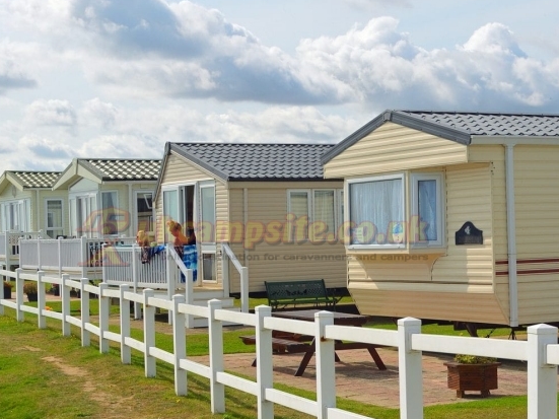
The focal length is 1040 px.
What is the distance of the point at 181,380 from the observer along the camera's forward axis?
1083 centimetres

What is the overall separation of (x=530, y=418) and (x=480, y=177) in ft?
31.7

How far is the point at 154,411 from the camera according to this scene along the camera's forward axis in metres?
10.2

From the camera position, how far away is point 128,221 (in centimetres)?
2917

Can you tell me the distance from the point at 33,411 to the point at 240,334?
299 inches

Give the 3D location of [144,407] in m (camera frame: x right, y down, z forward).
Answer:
(-1.37, 2.00, 10.45)

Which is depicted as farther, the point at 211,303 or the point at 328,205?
the point at 328,205

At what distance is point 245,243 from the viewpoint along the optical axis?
21.9 meters

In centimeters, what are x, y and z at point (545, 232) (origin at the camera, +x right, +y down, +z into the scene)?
(376, 33, 1479)

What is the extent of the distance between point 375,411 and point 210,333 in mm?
1696

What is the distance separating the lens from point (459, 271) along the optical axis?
15.1 meters

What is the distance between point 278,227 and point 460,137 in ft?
27.4

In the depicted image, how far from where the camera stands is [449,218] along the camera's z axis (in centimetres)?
1536

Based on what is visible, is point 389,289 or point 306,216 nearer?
point 389,289

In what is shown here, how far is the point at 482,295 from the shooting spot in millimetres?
14709

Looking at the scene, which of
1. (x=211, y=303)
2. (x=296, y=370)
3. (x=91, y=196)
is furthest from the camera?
(x=91, y=196)

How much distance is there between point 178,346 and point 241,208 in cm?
1112

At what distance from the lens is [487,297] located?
14624 mm

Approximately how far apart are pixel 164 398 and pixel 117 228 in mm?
19051

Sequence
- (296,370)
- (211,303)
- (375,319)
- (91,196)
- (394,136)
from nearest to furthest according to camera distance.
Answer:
1. (211,303)
2. (296,370)
3. (394,136)
4. (375,319)
5. (91,196)

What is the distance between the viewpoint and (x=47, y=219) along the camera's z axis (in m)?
36.3

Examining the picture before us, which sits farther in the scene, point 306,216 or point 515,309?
point 306,216

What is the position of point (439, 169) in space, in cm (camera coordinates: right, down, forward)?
(237, -58, 1544)
